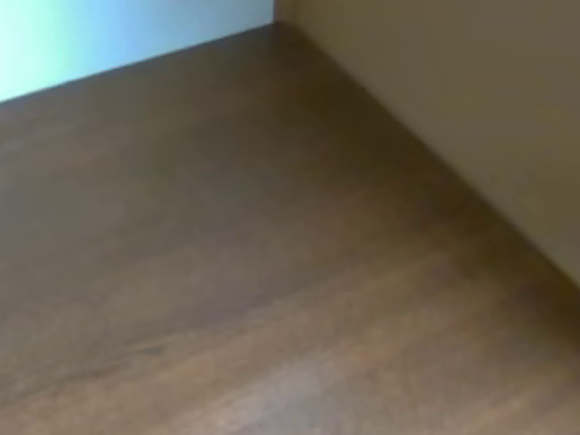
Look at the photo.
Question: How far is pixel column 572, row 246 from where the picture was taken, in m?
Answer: About 0.67 m from the camera.

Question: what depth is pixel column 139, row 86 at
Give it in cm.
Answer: The camera is 87 cm from pixel column 139, row 86.

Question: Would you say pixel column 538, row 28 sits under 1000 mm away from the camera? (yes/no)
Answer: yes

